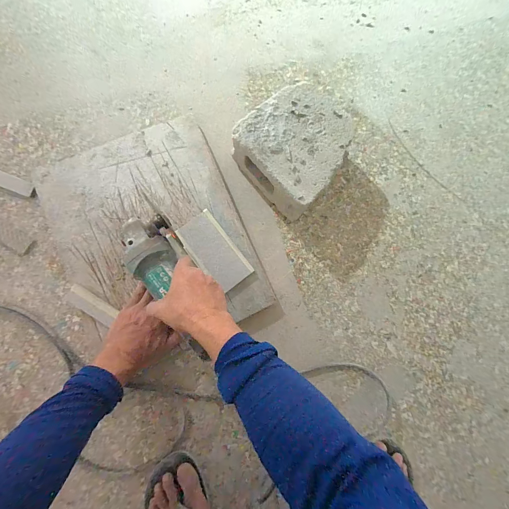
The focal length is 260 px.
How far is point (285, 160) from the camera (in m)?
0.47
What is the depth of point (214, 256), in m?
0.49
